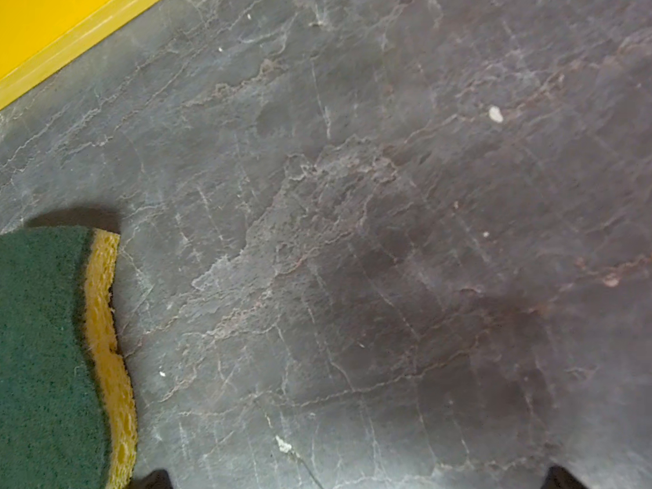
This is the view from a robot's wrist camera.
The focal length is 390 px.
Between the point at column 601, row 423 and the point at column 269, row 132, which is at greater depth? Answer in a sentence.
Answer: Of the point at column 601, row 423 and the point at column 269, row 132, the more remote from the camera is the point at column 269, row 132.
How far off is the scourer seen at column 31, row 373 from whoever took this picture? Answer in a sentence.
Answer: The camera is separated from the scourer seen at column 31, row 373 by 16.3cm.
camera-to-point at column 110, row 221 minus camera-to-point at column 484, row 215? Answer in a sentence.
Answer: How much farther the point at column 110, row 221 is than the point at column 484, row 215 from the camera: 5.7cm.
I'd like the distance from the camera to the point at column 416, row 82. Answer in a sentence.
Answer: The estimated depth of the point at column 416, row 82 from the camera is 15.0cm.
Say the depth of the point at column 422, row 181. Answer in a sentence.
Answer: By my estimate, the point at column 422, row 181 is 14.4cm from the camera.
